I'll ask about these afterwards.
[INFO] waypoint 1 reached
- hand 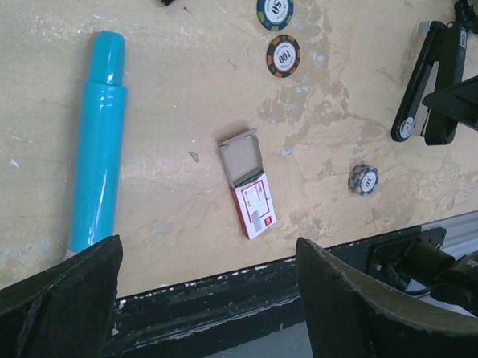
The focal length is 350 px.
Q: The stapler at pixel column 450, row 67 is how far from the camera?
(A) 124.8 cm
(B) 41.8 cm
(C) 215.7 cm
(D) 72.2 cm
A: B
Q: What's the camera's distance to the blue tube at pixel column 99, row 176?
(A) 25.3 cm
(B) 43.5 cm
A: A
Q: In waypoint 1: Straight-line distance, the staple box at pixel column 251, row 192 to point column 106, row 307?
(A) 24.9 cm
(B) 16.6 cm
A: A
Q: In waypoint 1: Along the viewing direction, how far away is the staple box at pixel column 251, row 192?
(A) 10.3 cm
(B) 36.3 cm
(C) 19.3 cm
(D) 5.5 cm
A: B
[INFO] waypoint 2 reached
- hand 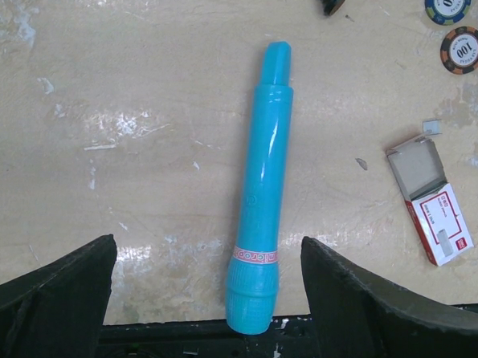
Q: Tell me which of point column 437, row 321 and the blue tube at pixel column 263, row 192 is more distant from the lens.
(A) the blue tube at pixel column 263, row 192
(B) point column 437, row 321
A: A
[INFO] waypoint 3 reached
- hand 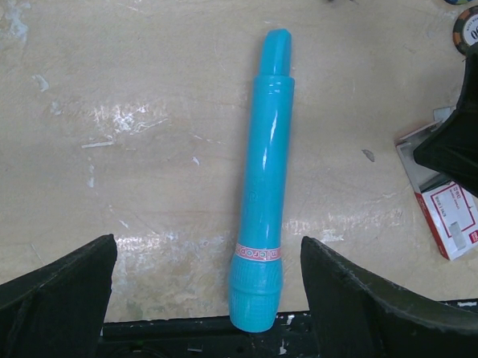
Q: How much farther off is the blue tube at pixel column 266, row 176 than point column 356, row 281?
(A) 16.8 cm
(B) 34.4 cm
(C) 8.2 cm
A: A
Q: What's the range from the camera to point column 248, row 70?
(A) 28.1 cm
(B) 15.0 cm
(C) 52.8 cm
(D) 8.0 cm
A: A
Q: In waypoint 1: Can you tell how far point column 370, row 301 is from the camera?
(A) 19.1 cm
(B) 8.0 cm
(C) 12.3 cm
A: B
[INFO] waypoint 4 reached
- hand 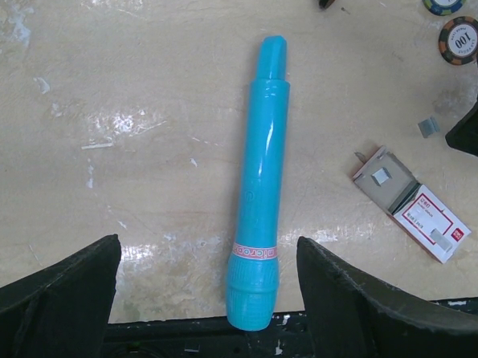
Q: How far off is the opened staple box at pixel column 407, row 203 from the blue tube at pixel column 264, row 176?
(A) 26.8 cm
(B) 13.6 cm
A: B
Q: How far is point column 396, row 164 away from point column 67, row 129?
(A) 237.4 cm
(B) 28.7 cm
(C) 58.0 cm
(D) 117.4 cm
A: B
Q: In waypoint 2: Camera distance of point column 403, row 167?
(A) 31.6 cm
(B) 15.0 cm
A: A
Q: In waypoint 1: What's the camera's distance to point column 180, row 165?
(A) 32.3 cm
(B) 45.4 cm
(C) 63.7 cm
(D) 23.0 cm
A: A
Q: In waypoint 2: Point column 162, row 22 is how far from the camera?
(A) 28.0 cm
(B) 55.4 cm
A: A
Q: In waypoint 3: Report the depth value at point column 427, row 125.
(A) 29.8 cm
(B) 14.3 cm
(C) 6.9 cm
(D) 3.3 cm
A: A
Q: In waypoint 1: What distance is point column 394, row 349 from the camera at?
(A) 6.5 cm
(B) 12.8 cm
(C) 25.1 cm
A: A
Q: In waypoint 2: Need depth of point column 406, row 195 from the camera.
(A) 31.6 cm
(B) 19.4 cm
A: A
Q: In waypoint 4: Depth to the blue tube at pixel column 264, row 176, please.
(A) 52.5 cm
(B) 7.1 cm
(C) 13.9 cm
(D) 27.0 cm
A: D
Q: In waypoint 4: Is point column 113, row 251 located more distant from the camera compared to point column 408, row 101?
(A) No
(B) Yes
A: A
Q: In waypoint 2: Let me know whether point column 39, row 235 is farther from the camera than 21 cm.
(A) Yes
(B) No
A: A
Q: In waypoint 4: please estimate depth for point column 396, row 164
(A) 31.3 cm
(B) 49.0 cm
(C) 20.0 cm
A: A
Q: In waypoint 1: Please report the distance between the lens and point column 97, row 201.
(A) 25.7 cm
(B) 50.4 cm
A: A
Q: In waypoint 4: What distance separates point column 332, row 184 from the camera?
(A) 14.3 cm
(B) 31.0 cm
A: B
